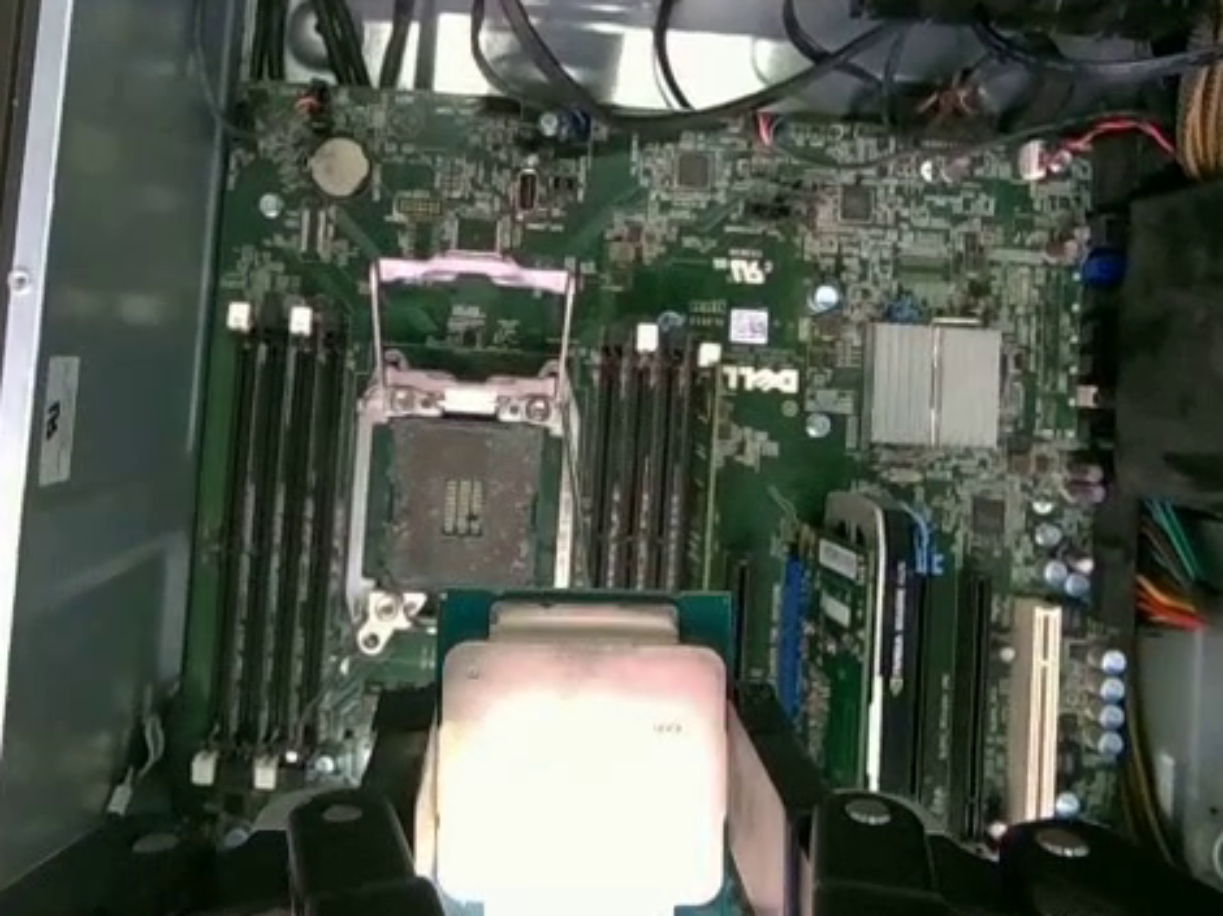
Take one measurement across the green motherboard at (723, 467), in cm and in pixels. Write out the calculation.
Physical size ≈ 30.4 cm
Endpoints: (204, 441), (1088, 486)
Apparent size = √((1088 - 204)² + (486 - 441)²) = 885 px
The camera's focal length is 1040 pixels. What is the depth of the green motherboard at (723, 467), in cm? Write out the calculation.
Distance from the camera = focal length × physical size / apparent size = 1040 × 30.4 / 885 = 35.7 cm
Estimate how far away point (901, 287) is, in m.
0.36
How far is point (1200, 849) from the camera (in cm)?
32.5
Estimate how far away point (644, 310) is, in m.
0.36
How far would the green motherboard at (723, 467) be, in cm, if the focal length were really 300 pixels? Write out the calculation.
Distance from the camera = focal length × physical size / apparent size = 300 × 30.4 / 885 = 10.3 cm
